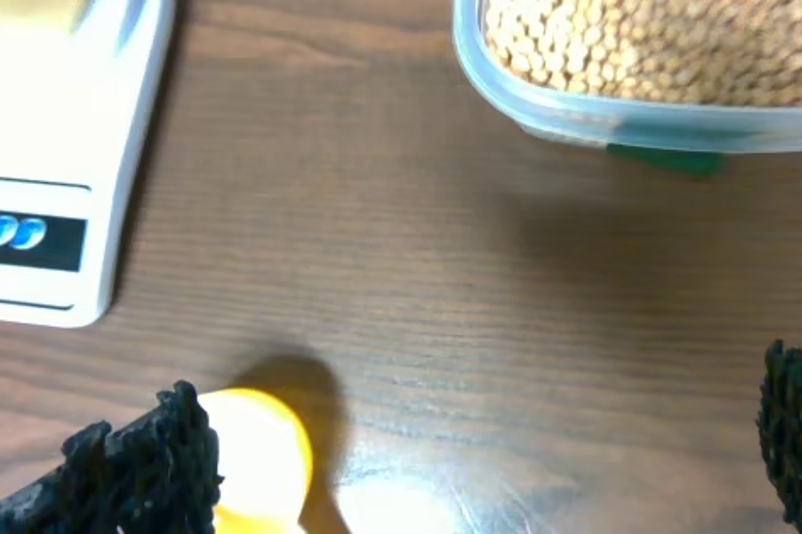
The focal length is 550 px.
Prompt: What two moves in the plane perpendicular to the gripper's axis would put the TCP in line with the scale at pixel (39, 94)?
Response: left: 191 mm, then up: 23 mm

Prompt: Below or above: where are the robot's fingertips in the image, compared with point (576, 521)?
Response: above

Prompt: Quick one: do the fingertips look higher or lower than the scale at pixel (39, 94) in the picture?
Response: lower

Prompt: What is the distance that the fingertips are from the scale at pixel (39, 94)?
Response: 258 mm

